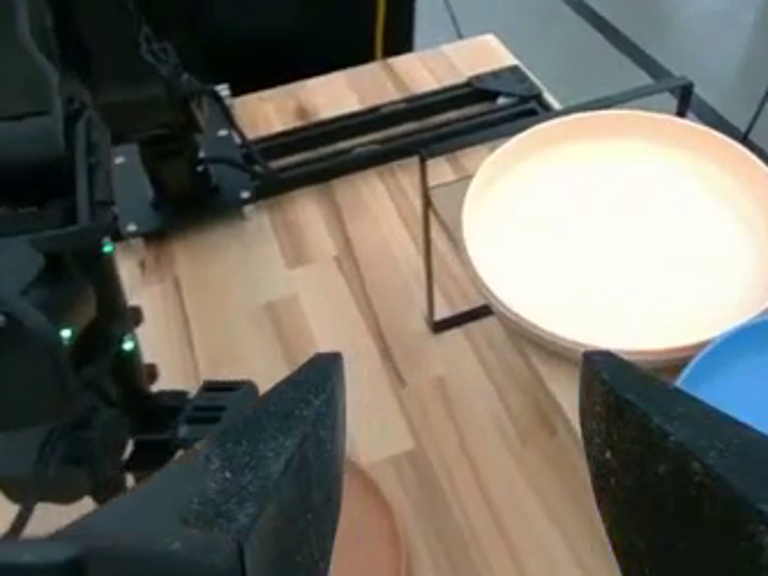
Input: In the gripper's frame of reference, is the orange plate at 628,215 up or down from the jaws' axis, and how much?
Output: down: 0.094 m
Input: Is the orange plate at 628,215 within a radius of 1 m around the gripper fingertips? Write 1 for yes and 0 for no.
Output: 1
